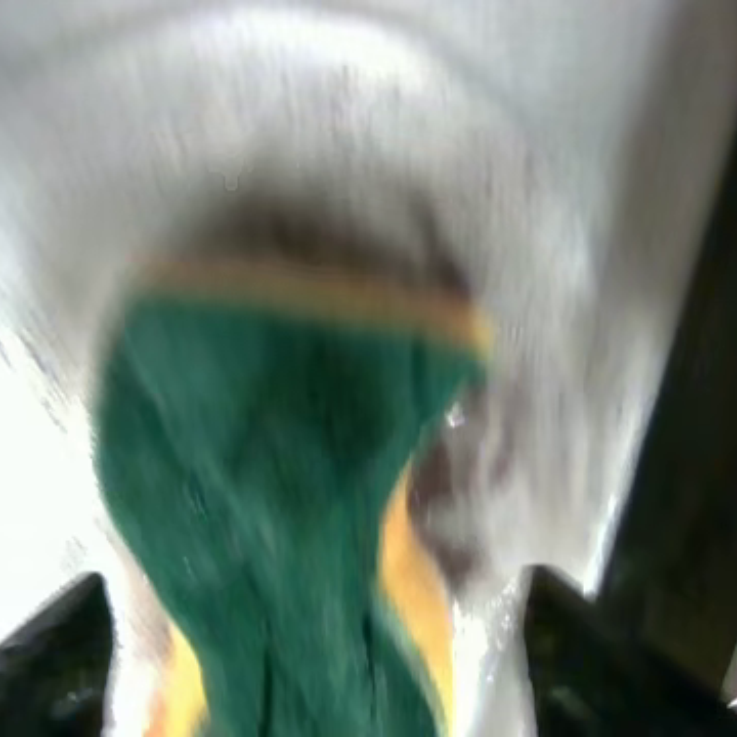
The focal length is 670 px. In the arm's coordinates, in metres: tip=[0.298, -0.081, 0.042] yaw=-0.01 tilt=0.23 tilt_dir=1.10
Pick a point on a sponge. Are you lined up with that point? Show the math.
Sponge: at (287, 369)
Spot straight below the gripper: (296, 468)
Offset right in the picture ≈ -0.002 m
Offset up in the picture ≈ 0.029 m
Picture right, in the arm's axes = (cos(yaw), sin(yaw)) = (cos(-0.01), sin(-0.01)) = (1.000, -0.010)
Picture up, in the arm's axes = (-sin(yaw), cos(yaw)) = (0.010, 1.000)
Move = offset right · picture right + offset up · picture up = -0.002 · (1.000, -0.010) + 0.029 · (0.010, 1.000) = (-0.002, 0.029) m
Goal = tip + move = (0.298, -0.081) + (-0.002, 0.029) = (0.296, -0.052) m
Distance to move = √((-0.002)² + 0.029²) = 0.029 m
Lined up (within 0.02 m)? 0.029 ≥ 0.02, so no
